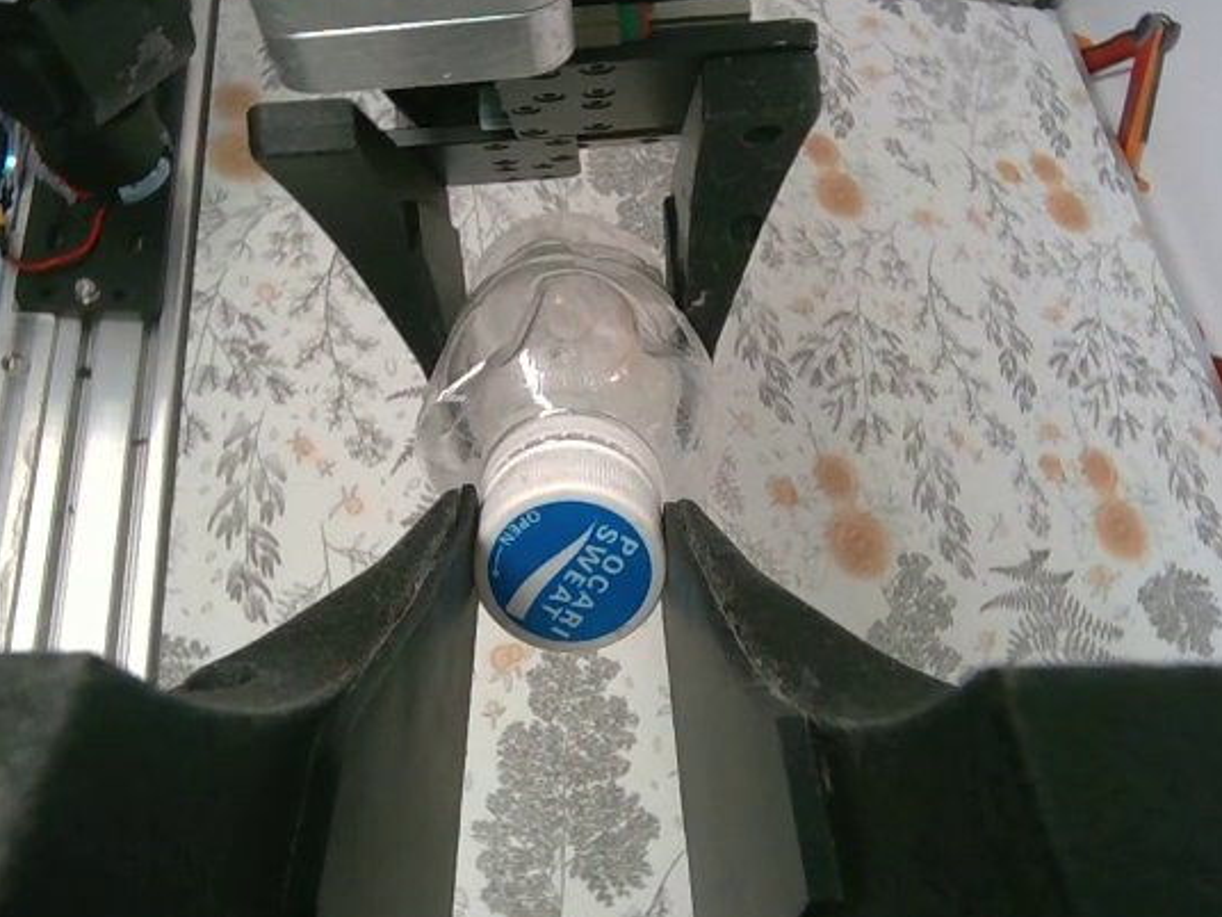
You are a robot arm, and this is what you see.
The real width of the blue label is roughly 1.0 inches.
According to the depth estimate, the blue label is 5.3 inches from the camera.
